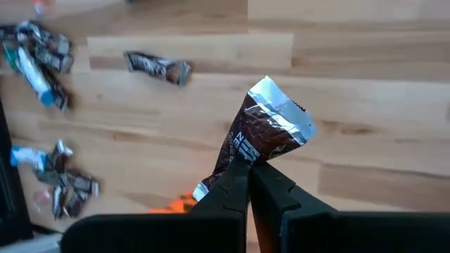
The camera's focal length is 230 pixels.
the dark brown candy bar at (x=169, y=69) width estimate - 2.5 centimeters.
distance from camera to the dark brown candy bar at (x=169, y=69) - 27.4 centimeters.
